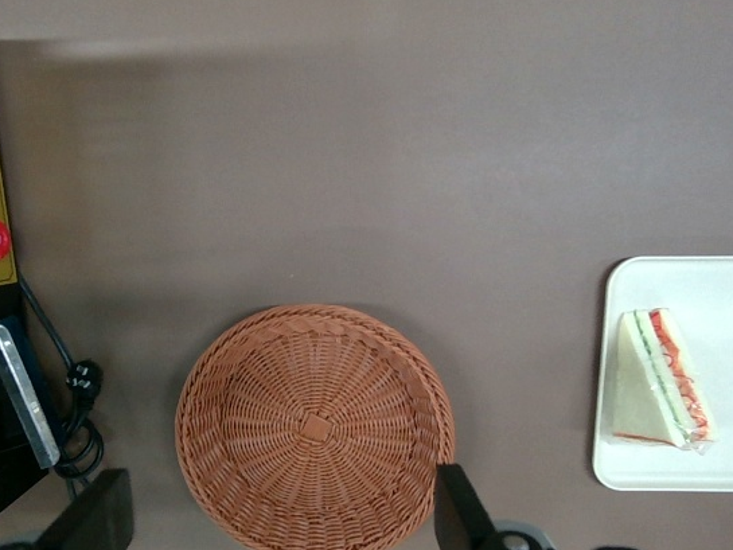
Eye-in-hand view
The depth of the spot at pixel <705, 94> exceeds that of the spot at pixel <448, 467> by 0.40 m.
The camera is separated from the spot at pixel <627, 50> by 0.54 m.
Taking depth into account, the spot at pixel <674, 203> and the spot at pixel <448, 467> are 0.52 m apart.
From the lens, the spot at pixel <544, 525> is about 0.60 m away.
